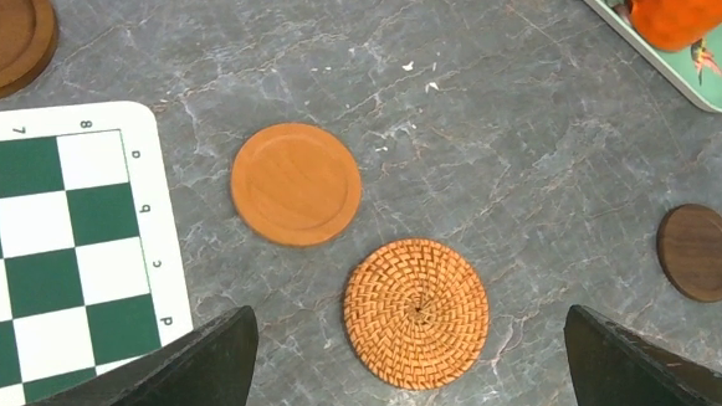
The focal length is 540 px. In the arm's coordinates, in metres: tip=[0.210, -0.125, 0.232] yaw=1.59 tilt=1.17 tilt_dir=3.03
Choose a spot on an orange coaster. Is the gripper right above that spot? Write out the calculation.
Orange coaster: at (297, 179)
Spot straight below the gripper: (313, 366)
Error right in the picture: about -0.018 m
Error up in the picture: about 0.127 m
Picture right, in the arm's axes = (cos(yaw), sin(yaw)) = (cos(1.59), sin(1.59)) = (-0.019, 1.000)
Picture up, in the arm's axes = (-sin(yaw), cos(yaw)) = (-1.000, -0.019)
Move = error right * picture right + error up * picture up = -0.018 * (-0.019, 1.000) + 0.127 * (-1.000, -0.019) = (-0.127, -0.020) m
Target = tip + move = (0.210, -0.125) + (-0.127, -0.020) = (0.083, -0.145) m
Distance to move = sqrt((-0.127)^2 + (-0.020)^2) = 0.129 m
Lined up (within 0.02 m)? 0.129 >= 0.02, so no
